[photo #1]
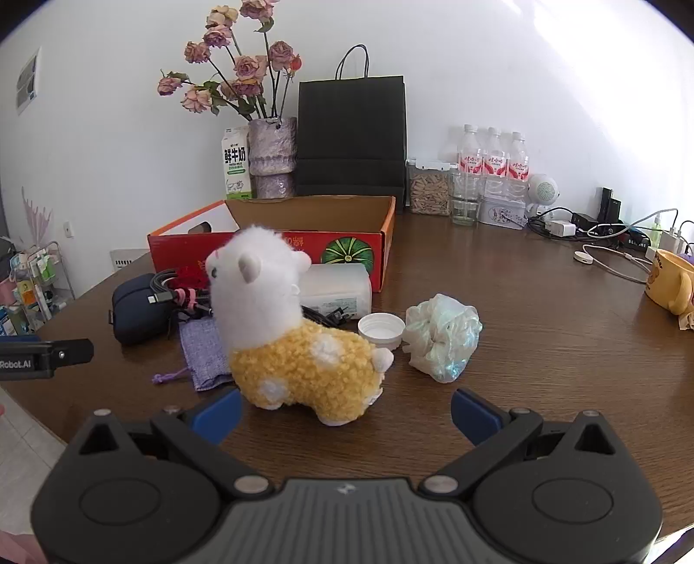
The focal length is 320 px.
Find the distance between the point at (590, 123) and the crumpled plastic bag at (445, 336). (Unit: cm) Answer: 84.6 cm
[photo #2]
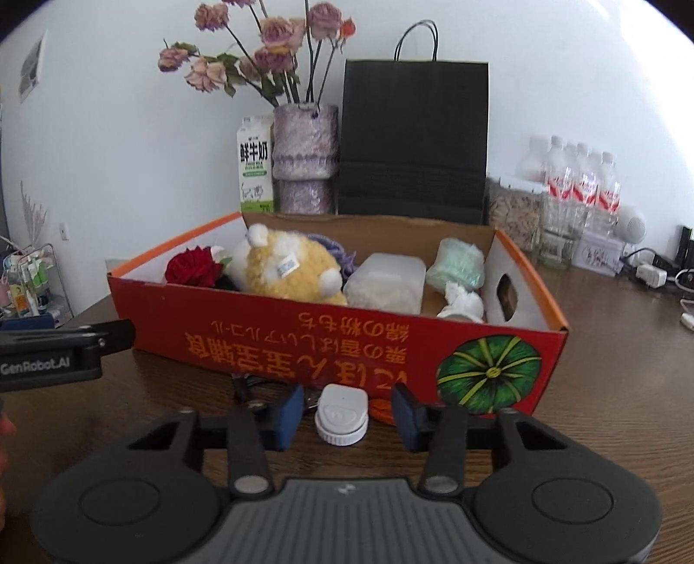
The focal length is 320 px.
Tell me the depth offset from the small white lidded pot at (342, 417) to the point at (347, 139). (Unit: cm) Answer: 34.9 cm
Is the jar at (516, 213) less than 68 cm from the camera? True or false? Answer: true
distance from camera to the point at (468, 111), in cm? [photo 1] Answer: 65.2 cm
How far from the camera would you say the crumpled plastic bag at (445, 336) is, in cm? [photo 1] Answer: 22.5 cm
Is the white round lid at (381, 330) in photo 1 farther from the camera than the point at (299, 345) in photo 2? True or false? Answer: true
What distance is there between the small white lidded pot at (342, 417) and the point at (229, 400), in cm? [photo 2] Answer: 8.6 cm
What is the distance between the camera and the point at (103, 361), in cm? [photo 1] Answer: 26.5 cm
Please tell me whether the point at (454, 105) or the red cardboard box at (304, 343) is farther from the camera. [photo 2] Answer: the point at (454, 105)
